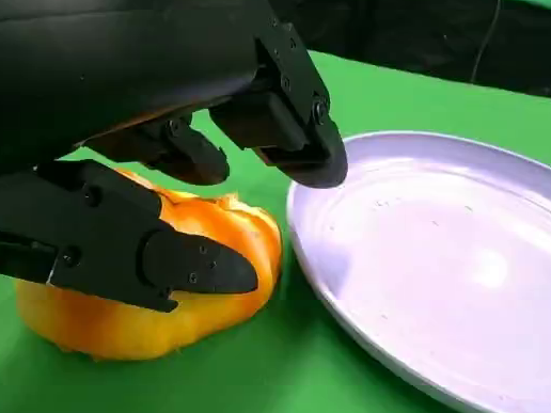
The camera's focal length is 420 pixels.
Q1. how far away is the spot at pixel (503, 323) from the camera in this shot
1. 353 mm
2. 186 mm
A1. 2

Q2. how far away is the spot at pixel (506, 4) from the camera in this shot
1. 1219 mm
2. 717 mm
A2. 2

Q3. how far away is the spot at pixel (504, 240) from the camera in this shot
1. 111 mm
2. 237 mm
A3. 2

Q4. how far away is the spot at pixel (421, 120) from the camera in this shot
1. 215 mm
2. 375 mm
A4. 2

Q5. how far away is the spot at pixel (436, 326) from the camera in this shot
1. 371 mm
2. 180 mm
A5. 2

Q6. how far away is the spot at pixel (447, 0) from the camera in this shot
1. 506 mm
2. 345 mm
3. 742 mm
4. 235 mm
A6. 3

